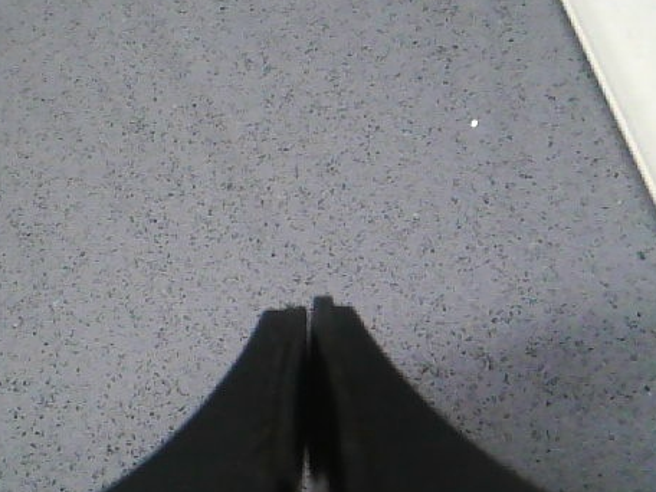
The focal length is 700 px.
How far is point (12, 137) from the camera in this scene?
47.2 cm

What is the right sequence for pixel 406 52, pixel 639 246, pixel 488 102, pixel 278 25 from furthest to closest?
pixel 278 25
pixel 406 52
pixel 488 102
pixel 639 246

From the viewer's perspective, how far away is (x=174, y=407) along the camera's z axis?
0.367 meters

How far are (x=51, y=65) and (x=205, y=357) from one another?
25.7 cm

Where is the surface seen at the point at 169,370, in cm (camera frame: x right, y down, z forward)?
(-8.4, 6.5, 37.6)

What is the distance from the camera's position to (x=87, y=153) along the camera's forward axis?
1.476 ft

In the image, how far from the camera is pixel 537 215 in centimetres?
35.7

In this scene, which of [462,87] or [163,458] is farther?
[462,87]

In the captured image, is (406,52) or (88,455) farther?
(406,52)

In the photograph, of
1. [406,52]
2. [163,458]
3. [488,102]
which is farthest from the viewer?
[406,52]

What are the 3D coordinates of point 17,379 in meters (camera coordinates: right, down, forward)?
(-0.173, 0.074, 0.397)

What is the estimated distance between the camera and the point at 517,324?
0.339 meters

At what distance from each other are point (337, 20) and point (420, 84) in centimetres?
7.7

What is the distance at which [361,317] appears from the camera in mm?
360

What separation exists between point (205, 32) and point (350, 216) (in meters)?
0.180

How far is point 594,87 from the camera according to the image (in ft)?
1.233

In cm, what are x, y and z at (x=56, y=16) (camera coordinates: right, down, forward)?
(-20.1, -17.0, 51.0)

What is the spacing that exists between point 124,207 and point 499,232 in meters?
0.221

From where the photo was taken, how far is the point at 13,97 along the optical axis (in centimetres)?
48.8

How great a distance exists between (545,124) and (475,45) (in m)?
0.068

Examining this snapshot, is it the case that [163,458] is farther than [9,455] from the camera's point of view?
No

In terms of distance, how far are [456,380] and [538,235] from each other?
0.082 meters

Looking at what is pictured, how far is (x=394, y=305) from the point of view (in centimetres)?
35.8
